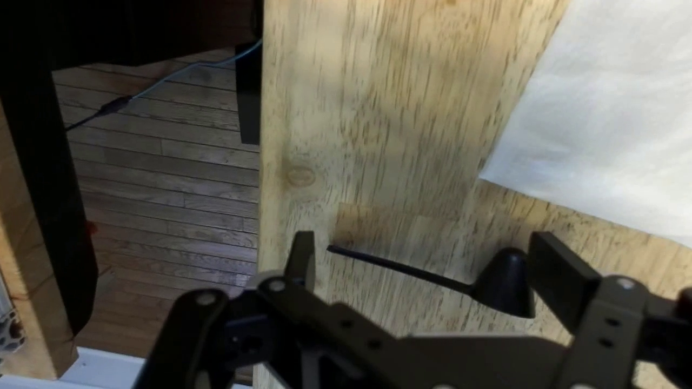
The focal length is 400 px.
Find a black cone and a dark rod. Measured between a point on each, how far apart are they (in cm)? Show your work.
Black cone: pixel (500, 290), depth ≈ 20.5 cm
Dark rod: pixel (431, 277), depth ≈ 21.7 cm
Offset in the image plane ≈ 3.4 cm
Depth offset = 21.7 - 20.5 = 1.2 cm
Distance = √(offset in the image plane² + depth offset²) = √(3.4² + 1.2²) = 3.6 cm
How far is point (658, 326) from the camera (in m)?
0.112
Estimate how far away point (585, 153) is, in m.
0.186
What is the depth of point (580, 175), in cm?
19.1
